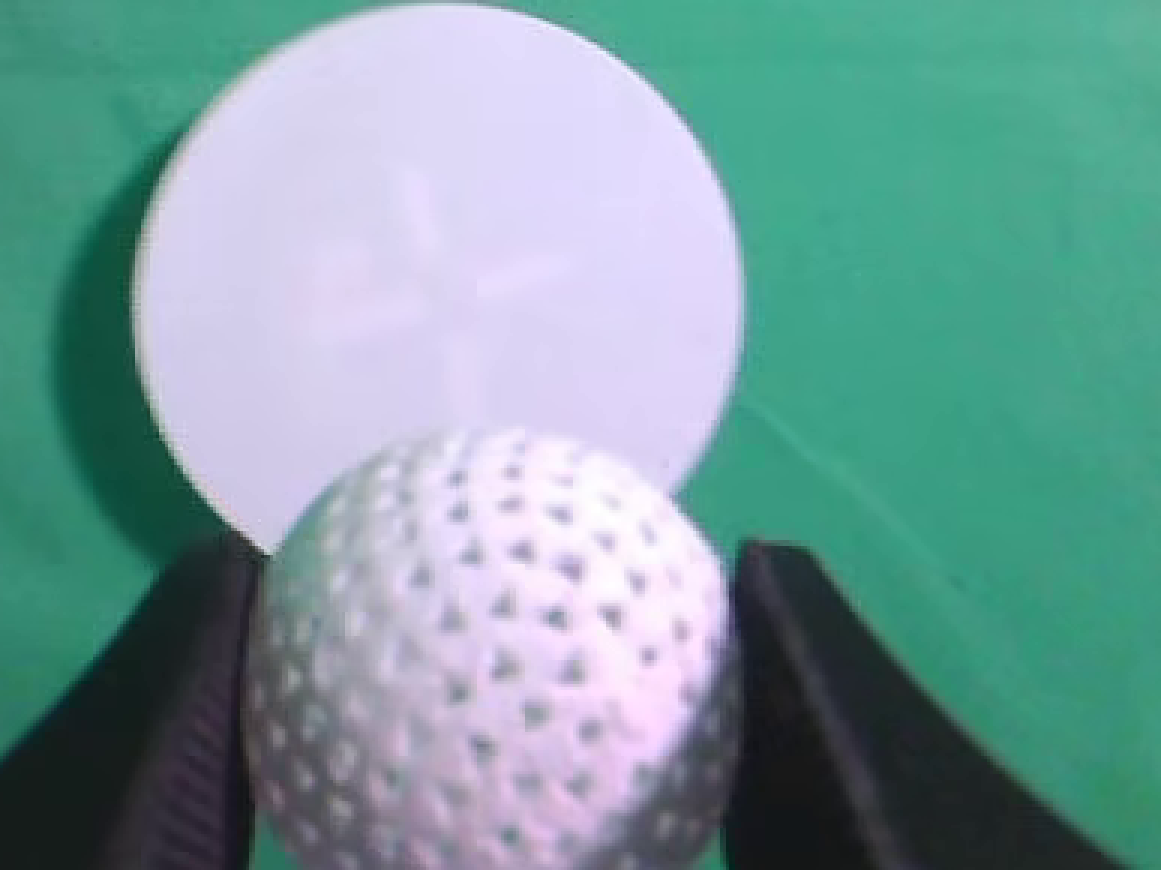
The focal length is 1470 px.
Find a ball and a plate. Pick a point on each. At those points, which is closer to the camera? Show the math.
Ball: pixel (490, 730), depth ≈ 9.8 cm
Plate: pixel (433, 250), depth ≈ 29.5 cm
Compare the depths: 9.8 < 29.5
Closer to the camera: ball
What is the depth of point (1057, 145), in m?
0.294
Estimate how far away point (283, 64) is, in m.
0.296
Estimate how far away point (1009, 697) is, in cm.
28.1
